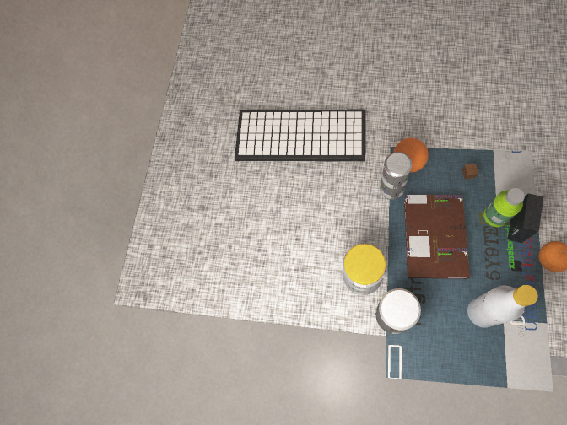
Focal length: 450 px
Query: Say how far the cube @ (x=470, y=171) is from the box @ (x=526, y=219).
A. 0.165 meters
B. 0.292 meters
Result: A
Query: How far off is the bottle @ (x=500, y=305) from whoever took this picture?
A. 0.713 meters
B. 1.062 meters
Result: A
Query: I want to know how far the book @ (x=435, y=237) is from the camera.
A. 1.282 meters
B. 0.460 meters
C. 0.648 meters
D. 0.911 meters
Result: D
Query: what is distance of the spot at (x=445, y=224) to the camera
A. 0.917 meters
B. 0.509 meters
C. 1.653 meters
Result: A
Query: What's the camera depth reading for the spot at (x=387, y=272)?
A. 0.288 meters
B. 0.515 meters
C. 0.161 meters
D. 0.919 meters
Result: D
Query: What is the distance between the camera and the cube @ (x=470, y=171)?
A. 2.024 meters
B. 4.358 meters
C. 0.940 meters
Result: C
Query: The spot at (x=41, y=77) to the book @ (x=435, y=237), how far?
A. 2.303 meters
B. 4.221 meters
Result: A
